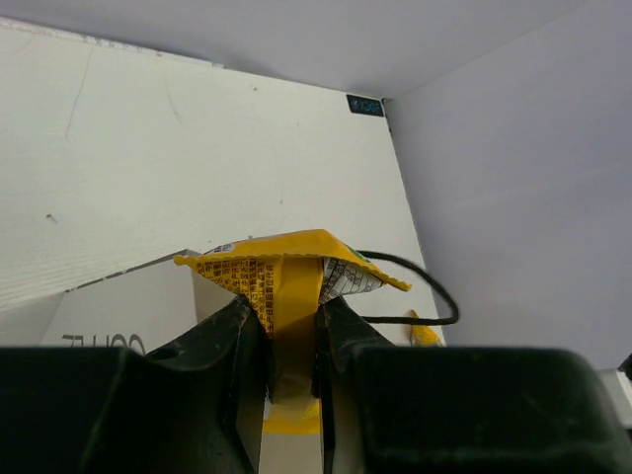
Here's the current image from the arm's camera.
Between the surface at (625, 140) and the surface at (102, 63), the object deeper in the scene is the surface at (625, 140).
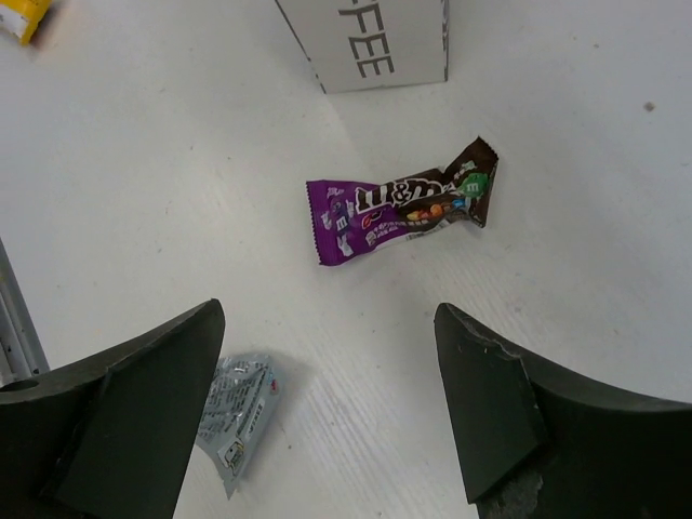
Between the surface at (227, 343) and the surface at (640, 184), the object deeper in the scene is the surface at (227, 343).
